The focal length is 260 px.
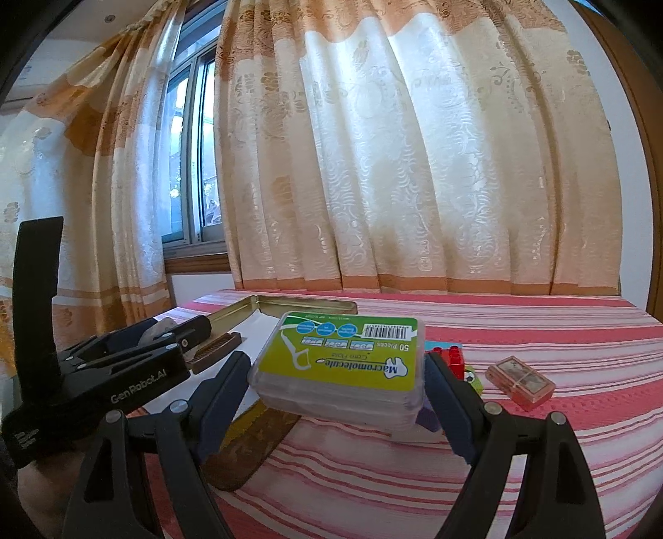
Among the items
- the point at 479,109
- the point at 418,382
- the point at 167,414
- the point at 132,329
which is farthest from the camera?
the point at 479,109

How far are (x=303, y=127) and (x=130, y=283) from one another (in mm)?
917

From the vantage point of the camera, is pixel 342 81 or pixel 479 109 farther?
pixel 342 81

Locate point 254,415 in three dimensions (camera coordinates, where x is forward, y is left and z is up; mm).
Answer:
(155, 56, -90)

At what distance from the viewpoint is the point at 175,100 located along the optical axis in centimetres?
76.6

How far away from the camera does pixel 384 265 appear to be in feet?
1.879

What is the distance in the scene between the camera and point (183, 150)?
0.815m

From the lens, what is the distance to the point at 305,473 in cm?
14.6

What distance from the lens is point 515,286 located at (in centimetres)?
46.5

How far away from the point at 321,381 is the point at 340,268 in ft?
1.679

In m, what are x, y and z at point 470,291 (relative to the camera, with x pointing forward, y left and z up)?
(0.505, -0.299, -0.012)

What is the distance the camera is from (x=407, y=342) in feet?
0.355

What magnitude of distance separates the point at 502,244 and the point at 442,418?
50.0cm

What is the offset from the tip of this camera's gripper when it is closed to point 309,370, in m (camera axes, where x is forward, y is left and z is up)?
(-0.026, 0.012, 0.001)

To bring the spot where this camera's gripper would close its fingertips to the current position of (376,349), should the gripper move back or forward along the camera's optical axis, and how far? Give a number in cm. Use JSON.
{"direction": "back", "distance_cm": 2.1}

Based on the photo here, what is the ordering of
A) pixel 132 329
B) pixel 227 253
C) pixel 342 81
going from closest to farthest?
pixel 132 329
pixel 342 81
pixel 227 253

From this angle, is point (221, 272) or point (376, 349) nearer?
point (376, 349)

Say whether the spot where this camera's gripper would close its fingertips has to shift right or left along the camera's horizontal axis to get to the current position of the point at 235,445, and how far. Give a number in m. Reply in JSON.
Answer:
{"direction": "left", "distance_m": 0.066}

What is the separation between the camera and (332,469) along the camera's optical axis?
0.149 meters

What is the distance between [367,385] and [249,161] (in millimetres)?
642

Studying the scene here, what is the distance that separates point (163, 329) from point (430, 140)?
55.8 cm

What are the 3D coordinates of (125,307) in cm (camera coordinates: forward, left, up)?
(86.8, 95.5, -9.9)

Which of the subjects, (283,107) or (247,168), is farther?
(247,168)

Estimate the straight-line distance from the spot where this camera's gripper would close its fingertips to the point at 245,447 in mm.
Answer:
98

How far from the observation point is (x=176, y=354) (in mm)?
107

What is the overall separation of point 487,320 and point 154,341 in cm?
43.9

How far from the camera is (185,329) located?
0.149m
